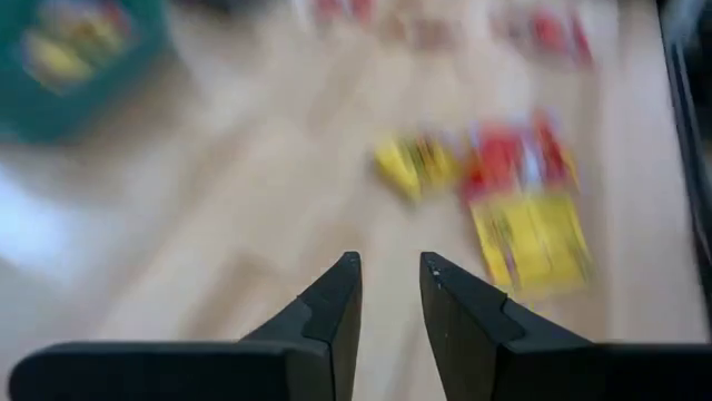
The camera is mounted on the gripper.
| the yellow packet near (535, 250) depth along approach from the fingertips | 13.1 cm |
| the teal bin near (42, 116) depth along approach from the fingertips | 18.2 cm |
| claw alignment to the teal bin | left by 25.3 cm; up by 2.5 cm |
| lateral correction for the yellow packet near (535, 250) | right |
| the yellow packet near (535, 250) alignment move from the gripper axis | right by 11.4 cm; down by 6.2 cm |
